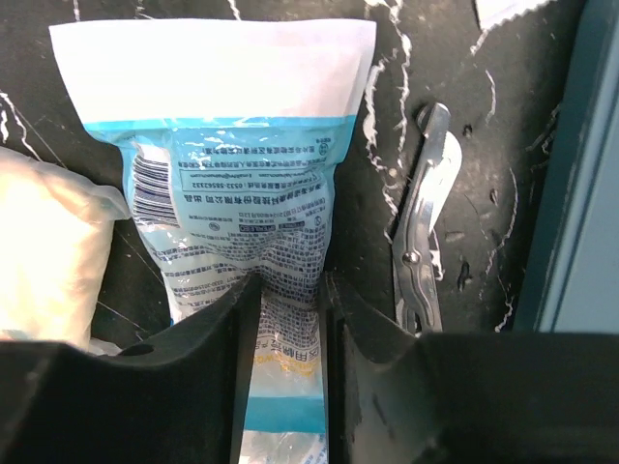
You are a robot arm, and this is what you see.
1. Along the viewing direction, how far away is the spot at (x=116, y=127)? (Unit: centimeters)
Roughly 11.5 centimeters
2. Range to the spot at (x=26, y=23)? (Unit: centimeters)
Roughly 12.6 centimeters
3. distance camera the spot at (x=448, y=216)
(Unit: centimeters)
Roughly 14.0 centimeters
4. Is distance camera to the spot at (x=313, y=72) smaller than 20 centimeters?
Yes
